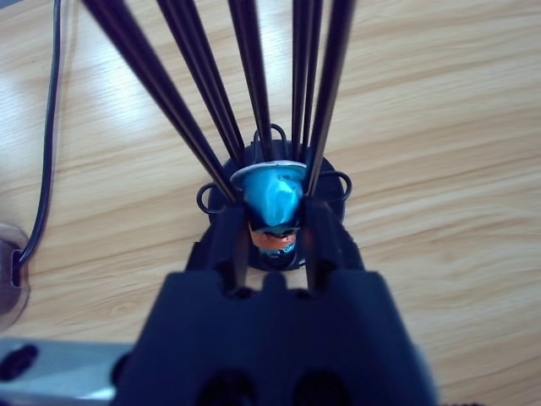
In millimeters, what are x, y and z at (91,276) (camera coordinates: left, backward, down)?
(152, -205, 51)

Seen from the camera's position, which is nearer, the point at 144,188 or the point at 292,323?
the point at 292,323

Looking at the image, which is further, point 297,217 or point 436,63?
point 436,63

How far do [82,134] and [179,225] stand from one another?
0.458ft

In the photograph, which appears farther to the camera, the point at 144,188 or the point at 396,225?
the point at 144,188

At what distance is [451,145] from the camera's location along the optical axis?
0.696 ft

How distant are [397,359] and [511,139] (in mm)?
261

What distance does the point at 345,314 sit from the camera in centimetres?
5.1

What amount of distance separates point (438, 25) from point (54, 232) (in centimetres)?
41.2

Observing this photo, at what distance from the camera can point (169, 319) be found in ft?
0.162

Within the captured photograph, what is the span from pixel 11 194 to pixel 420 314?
14.59 inches

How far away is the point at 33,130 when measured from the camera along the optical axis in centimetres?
24.6

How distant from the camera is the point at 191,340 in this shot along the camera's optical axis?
46 millimetres

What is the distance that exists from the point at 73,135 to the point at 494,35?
1.399 feet

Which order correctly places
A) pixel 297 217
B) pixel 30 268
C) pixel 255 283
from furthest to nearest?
pixel 30 268
pixel 255 283
pixel 297 217

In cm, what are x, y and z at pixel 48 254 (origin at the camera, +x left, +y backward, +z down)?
(19.6, -21.2, 3.4)

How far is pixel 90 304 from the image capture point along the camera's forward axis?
0.200 metres

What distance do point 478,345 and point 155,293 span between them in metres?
0.241

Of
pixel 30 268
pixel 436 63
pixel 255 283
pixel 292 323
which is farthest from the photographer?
pixel 436 63

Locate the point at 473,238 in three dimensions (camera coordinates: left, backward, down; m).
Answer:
(-0.152, -0.192, 0.019)

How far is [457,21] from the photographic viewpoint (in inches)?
9.68

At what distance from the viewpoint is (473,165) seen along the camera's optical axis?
0.677 ft

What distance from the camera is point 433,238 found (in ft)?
0.639
